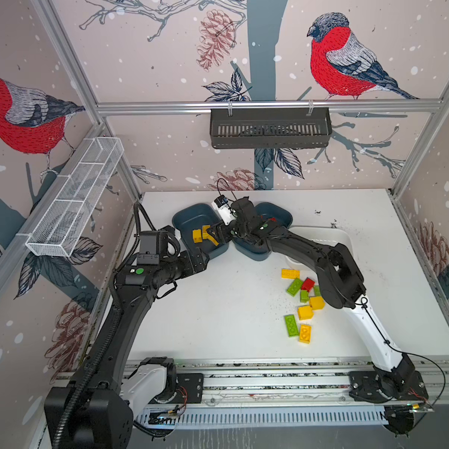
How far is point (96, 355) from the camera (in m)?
0.425
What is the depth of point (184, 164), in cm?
117.4
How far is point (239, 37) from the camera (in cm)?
83.7
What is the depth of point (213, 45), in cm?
85.0
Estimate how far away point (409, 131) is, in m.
1.067
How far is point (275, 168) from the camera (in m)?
1.212
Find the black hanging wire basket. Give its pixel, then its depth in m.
(230, 128), 0.974 m
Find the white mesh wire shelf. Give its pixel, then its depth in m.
(75, 195), 0.810 m
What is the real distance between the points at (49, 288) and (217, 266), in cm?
51.0
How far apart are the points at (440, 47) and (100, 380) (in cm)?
120.0
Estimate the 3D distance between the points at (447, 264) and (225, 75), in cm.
100.5
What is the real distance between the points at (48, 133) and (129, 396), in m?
0.728
